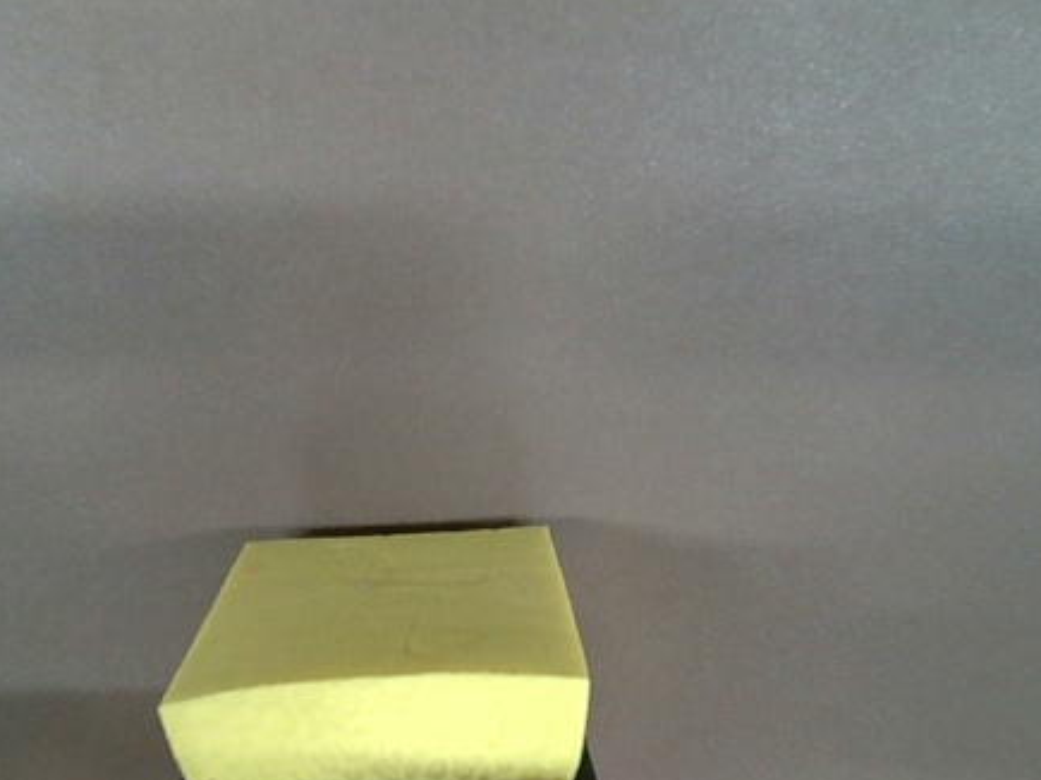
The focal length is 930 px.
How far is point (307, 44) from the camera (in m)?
0.17
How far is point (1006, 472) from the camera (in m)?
0.19
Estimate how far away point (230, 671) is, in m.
0.13
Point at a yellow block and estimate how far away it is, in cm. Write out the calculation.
Position in the image: (372, 709)
Edge pixels: (180, 768), (575, 768)
Size in pixels = 575 - 180 = 395 px
Actual size: about 5.4 cm
Distance = focal length * actual size / size in pixels = 930 * 5.4 / 395 = 12.7 cm
